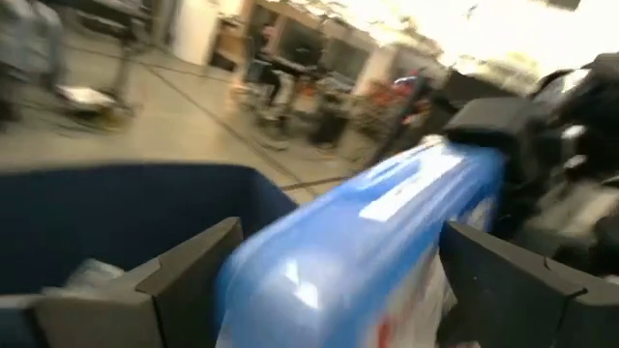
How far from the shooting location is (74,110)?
2.062 meters

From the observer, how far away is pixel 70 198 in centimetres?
35.9

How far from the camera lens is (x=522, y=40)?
3.325m

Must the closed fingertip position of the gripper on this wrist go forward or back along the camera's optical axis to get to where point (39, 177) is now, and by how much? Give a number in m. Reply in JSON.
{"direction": "forward", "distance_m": 0.221}

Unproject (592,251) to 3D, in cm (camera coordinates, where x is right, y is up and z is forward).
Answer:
(12.9, -3.5, 14.3)

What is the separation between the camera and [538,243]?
6.07 inches

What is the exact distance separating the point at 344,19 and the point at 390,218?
452.7 centimetres

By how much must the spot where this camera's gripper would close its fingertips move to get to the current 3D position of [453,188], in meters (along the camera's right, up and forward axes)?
(0.045, 0.015, 0.012)

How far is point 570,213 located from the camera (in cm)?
16.5

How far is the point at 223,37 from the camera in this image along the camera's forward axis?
4.025 m

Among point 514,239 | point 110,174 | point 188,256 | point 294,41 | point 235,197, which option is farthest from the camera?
point 294,41

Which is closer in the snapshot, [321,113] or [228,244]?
[228,244]

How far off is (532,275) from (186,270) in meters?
0.076

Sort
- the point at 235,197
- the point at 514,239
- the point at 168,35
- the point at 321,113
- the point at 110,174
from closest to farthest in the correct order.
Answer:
the point at 514,239 → the point at 110,174 → the point at 235,197 → the point at 321,113 → the point at 168,35

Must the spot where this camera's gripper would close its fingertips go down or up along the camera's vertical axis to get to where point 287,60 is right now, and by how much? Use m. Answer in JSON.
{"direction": "up", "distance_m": 1.173}

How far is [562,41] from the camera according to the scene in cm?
306.7

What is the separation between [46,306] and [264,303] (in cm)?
4.1

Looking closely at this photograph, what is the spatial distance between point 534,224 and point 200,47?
4.572 m

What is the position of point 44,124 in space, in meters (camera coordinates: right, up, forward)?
(-1.607, 0.317, 1.851)

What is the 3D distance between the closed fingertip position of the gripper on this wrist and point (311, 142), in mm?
3650

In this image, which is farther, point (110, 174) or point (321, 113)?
point (321, 113)

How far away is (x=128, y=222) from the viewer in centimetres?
41.4

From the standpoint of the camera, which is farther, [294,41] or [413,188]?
[294,41]

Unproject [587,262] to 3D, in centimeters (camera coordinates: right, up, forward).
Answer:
(12.8, -4.0, 14.4)

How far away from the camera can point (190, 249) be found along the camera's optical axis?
7.8 cm

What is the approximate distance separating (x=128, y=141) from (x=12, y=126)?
1.859 feet

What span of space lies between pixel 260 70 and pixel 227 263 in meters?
3.564
